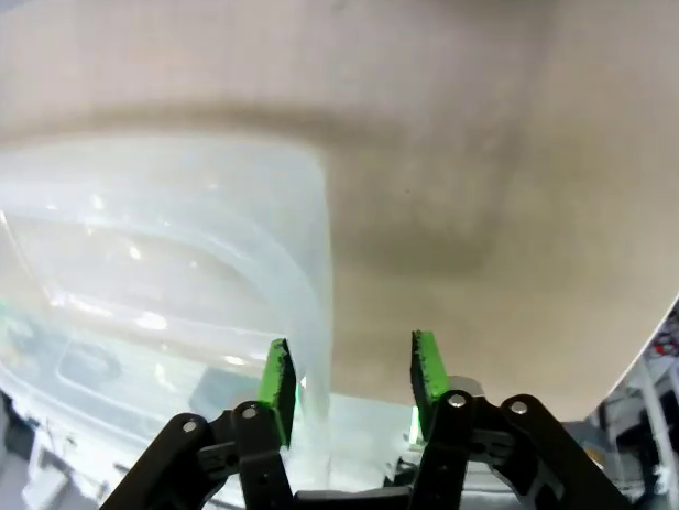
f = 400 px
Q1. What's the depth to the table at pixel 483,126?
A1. Around 16 centimeters.

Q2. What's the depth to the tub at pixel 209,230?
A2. Around 22 centimeters.

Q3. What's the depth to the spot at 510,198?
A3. Around 18 centimeters.

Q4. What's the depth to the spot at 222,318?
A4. Around 26 centimeters.

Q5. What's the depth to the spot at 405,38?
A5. Around 14 centimeters.

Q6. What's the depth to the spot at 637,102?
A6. Around 13 centimeters.

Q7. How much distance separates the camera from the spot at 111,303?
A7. Around 27 centimeters.

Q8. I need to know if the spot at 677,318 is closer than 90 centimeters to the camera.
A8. No.

